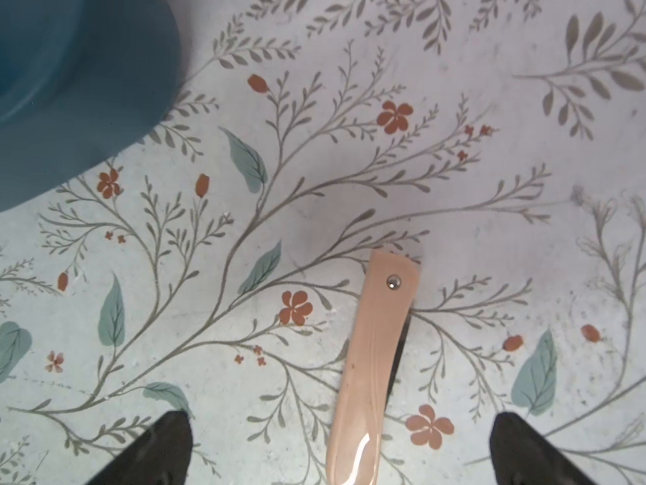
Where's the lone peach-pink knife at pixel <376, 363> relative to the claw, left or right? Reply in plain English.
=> From the hand's current position, the lone peach-pink knife at pixel <376, 363> is to the right.
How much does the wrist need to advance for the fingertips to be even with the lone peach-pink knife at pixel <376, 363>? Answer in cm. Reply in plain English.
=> The fingertips would come level with the lone peach-pink knife at pixel <376, 363> after a forward move of 4.1 cm.
